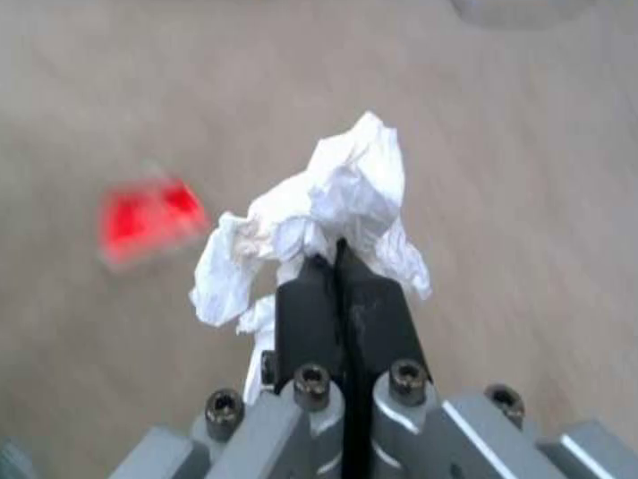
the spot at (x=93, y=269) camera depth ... 63.2 cm
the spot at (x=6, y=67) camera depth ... 115.6 cm
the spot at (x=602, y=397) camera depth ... 48.0 cm
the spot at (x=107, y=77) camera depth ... 108.1 cm
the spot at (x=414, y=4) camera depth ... 129.9 cm
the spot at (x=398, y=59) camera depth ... 106.8 cm
